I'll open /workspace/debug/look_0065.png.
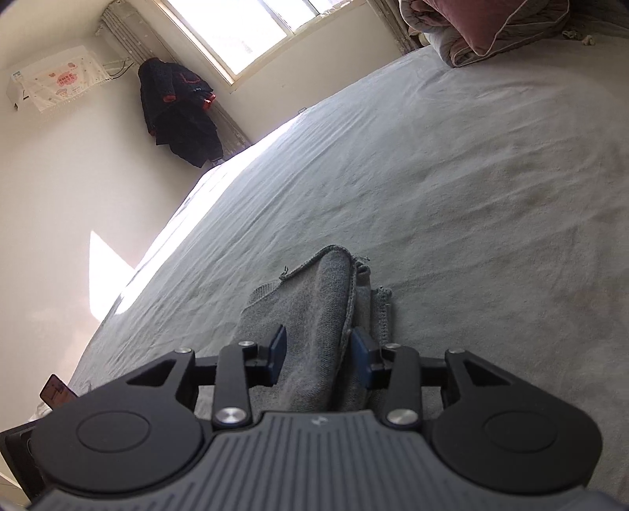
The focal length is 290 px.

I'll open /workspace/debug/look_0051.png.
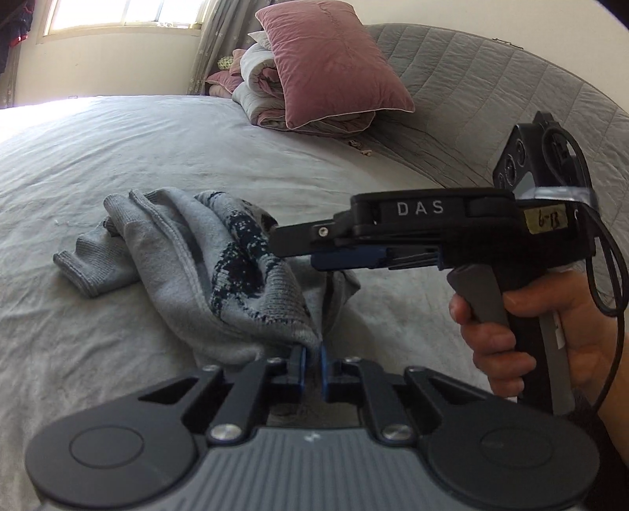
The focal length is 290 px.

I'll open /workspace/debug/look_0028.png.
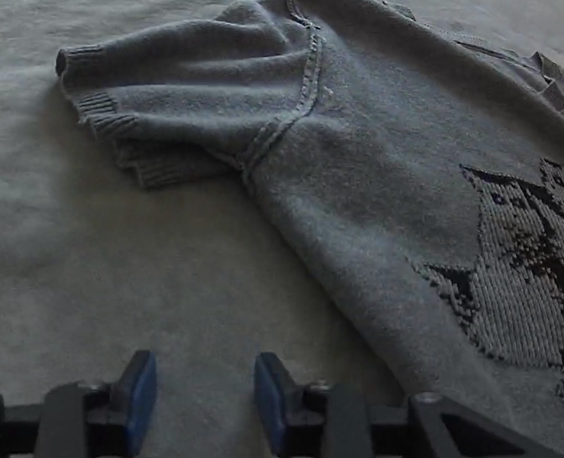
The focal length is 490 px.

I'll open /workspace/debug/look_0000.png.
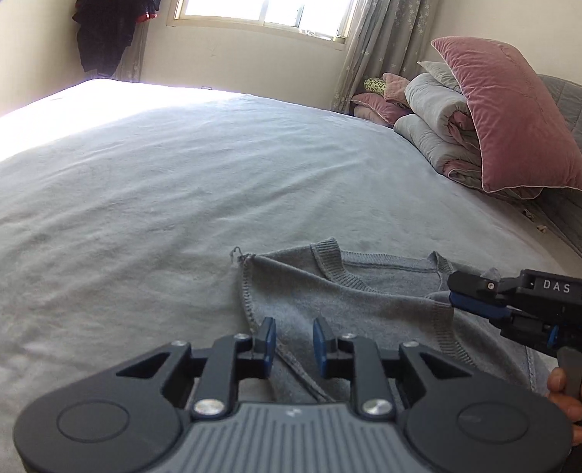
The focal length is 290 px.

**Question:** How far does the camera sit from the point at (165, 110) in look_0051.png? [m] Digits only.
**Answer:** 0.82

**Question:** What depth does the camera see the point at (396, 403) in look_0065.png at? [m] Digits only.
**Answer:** 0.06

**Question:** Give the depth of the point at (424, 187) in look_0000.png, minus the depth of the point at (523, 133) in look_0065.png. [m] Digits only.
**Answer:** 0.34

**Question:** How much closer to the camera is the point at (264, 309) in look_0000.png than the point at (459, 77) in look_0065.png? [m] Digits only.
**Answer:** 0.30

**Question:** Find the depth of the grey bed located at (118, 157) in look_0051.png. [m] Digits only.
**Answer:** 0.44

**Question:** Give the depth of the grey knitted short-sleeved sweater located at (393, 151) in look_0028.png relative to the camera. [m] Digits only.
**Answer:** 0.24

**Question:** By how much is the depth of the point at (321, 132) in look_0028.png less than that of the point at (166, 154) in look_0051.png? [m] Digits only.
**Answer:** 0.28

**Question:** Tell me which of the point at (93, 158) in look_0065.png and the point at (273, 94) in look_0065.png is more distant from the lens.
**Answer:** point at (273, 94) in look_0065.png

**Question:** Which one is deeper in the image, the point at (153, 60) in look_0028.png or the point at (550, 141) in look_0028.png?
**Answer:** point at (550, 141) in look_0028.png

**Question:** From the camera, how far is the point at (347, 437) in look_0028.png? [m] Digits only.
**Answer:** 0.08

